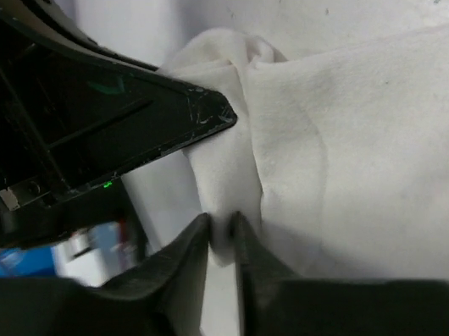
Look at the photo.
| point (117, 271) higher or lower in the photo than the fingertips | lower |
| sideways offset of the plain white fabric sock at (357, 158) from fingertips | 4.5 cm right |
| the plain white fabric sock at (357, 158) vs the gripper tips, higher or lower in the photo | higher |
